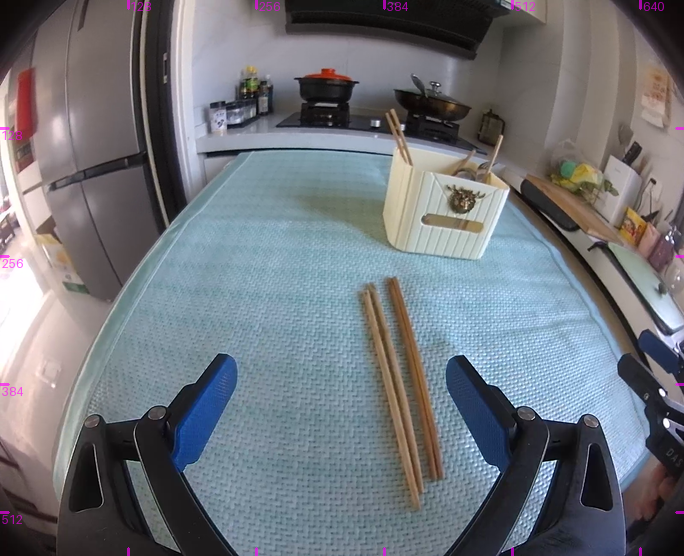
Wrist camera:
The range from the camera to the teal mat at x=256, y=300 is 285 mm.
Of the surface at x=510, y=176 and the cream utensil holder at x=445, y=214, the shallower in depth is the cream utensil holder at x=445, y=214.
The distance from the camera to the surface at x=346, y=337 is 257 mm.
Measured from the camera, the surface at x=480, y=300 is 307 mm away.
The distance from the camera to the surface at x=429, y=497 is 143 mm.
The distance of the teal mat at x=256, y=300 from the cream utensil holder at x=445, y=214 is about 259 mm.
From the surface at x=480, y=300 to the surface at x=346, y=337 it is 184 mm.
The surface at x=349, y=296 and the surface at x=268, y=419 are 162 mm apart.
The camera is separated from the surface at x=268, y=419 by 189 mm.
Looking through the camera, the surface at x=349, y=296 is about 299 mm away.
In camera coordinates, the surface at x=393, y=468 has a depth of 164 mm.
